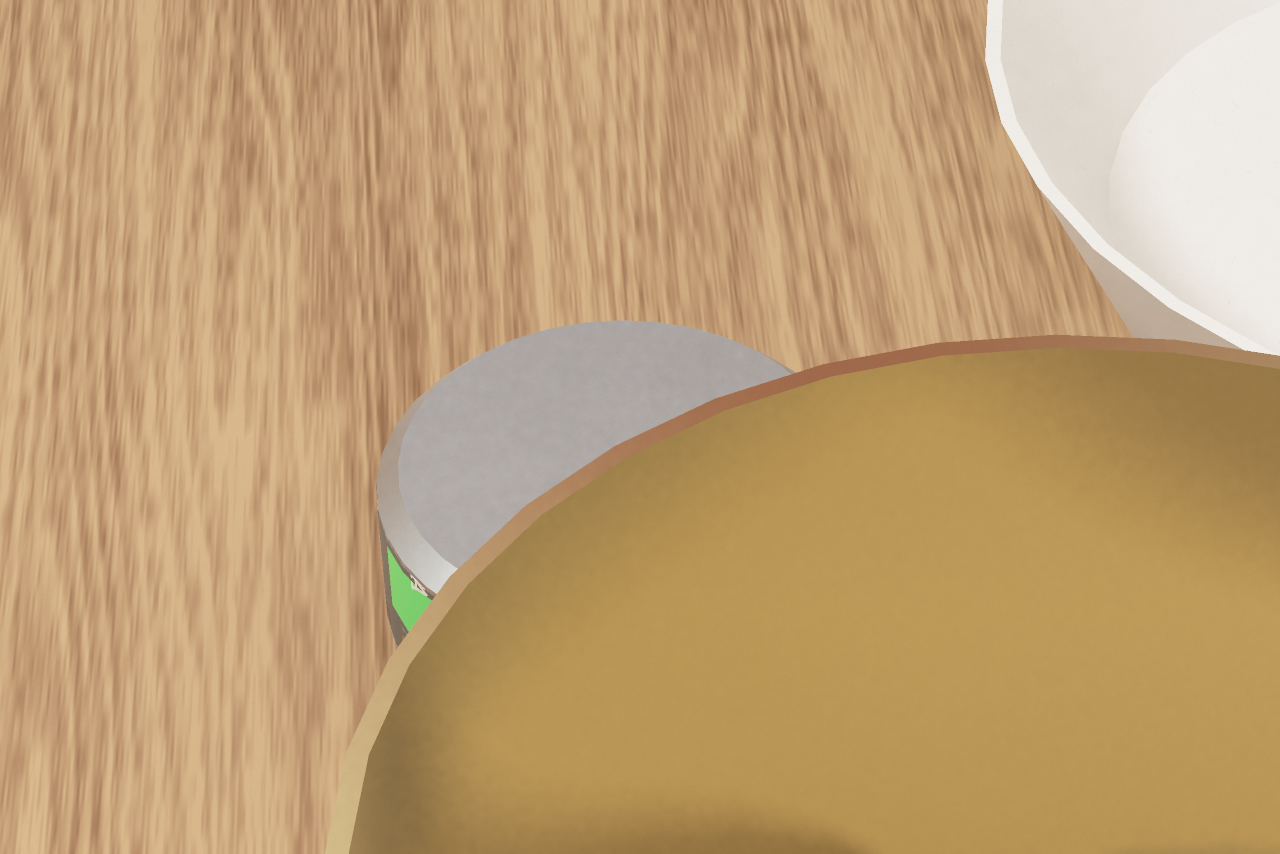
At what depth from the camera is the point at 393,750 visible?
46.6 centimetres

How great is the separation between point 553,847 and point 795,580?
0.05 m

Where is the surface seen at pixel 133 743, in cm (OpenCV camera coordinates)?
(-8.9, 5.5, 61.8)

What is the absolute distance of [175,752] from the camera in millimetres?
616

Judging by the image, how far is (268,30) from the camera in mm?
782

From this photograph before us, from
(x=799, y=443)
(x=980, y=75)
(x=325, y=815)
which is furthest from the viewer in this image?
(x=980, y=75)

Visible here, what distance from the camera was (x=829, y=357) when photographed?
69.3 cm

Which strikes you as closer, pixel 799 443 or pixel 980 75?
pixel 799 443

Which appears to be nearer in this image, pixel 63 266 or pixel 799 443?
pixel 799 443

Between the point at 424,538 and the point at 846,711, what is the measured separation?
8.9cm

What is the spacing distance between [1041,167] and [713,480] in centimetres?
17.4

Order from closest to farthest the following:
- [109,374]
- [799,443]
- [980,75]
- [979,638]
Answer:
[799,443] < [979,638] < [109,374] < [980,75]

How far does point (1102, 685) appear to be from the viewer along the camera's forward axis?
21.92 inches

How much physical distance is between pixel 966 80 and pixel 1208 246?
0.08 metres

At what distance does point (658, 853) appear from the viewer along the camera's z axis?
0.55m

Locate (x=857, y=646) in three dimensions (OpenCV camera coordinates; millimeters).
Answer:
(34, 34, 547)

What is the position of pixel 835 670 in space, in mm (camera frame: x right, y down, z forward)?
(30, 38, 549)

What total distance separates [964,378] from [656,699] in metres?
0.07

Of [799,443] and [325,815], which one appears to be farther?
[325,815]

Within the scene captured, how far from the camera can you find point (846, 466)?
0.52 meters

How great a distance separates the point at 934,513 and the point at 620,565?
53 mm

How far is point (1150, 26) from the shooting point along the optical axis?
75.3 centimetres

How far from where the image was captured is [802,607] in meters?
0.54
